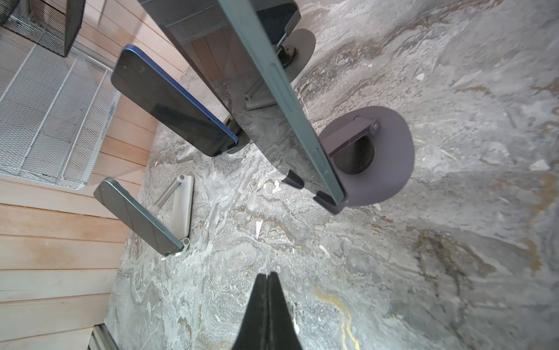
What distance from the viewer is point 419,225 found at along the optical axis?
12.7 centimetres

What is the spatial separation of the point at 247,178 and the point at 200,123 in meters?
0.088

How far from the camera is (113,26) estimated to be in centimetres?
56.5

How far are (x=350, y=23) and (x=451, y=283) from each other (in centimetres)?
23.8

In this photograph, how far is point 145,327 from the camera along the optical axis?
13.56 inches

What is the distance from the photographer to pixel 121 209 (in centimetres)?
29.5

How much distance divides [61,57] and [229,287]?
0.722 metres

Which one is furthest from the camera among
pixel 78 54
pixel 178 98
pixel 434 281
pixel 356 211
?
pixel 78 54

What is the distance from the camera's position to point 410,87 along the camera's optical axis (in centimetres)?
15.5

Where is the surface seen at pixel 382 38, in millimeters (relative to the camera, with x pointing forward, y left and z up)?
(183, -111, 117)

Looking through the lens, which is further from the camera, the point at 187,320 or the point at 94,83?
the point at 94,83

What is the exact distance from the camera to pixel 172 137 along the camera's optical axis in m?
0.549

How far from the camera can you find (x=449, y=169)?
0.125 meters

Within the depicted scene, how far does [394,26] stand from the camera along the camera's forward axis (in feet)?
0.587

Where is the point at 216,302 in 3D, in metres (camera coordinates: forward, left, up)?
(0.238, 0.060, -0.149)

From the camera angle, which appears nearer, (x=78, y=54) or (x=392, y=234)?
(x=392, y=234)

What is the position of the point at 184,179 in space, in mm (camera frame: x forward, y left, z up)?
(368, 152, -13)

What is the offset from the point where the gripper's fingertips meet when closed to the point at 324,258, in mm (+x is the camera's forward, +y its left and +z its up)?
(70, -51, -17)

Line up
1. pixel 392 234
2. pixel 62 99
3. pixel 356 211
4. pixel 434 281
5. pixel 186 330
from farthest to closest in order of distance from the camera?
pixel 62 99 > pixel 186 330 > pixel 356 211 > pixel 392 234 > pixel 434 281

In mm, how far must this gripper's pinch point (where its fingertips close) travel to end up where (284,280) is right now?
102

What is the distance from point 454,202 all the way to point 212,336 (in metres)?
0.263

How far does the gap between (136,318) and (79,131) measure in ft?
1.525

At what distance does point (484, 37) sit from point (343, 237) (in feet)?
0.528

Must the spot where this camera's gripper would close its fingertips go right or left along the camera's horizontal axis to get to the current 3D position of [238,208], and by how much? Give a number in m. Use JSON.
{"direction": "left", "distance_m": 0.035}

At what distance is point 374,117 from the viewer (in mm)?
167

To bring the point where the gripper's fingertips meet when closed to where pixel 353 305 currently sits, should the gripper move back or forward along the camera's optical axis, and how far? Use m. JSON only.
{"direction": "forward", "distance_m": 0.045}
